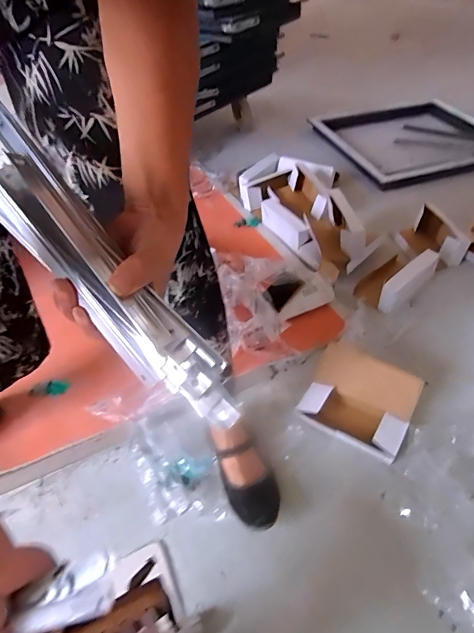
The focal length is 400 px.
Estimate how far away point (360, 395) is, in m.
0.790
